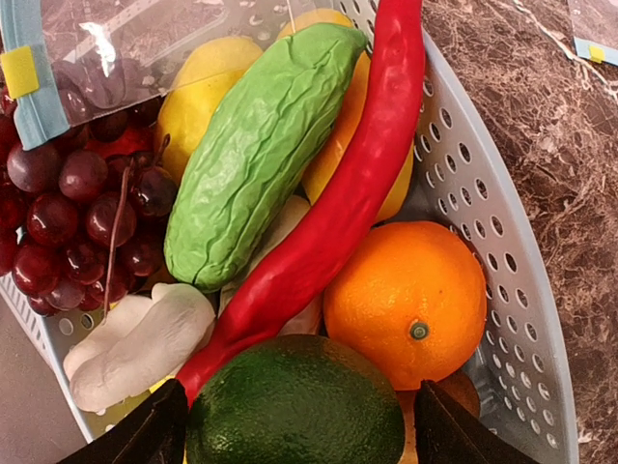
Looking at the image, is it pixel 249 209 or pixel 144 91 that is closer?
pixel 249 209

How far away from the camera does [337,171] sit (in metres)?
0.111

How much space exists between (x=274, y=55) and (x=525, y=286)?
0.392ft

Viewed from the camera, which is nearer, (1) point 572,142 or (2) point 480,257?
(2) point 480,257

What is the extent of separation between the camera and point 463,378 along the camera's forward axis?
5.47 inches

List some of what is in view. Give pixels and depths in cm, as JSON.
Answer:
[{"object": "basket", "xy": [522, 319], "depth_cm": 10.7}, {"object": "avocado", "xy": [294, 401], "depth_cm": 7.2}]

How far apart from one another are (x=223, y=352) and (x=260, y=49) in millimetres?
147

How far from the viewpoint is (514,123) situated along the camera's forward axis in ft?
0.558

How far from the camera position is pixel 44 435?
0.226 metres

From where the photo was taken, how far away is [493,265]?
122 mm

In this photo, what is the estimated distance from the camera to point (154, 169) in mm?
121

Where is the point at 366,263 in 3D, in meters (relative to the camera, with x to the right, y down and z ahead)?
(0.024, 0.011, 0.120)

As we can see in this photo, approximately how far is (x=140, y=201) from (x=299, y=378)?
0.283ft

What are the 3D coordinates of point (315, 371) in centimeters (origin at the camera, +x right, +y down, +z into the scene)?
(0.4, 3.5, 8.0)

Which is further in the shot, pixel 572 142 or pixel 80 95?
pixel 572 142

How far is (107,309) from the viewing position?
0.125 m

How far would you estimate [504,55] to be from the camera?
17.1 centimetres

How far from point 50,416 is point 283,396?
31.4cm
